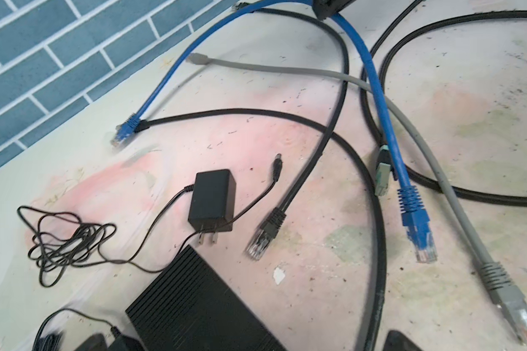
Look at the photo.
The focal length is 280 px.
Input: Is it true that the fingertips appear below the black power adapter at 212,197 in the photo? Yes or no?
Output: Yes
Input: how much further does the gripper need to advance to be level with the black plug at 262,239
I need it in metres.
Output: About 0.127 m
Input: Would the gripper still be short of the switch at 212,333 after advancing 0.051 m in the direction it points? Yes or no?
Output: Yes
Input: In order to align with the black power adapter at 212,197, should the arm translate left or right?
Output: Left
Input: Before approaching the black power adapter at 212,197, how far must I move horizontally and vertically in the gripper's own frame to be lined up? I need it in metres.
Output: Left by 0.024 m; down by 0.038 m
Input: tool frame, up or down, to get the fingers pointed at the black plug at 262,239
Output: Down
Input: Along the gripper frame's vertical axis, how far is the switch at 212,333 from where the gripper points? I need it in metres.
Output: Down by 0.081 m
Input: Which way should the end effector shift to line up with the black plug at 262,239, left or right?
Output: Right
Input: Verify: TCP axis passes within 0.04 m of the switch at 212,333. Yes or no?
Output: No
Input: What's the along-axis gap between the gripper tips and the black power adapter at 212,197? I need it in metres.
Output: About 0.158 m
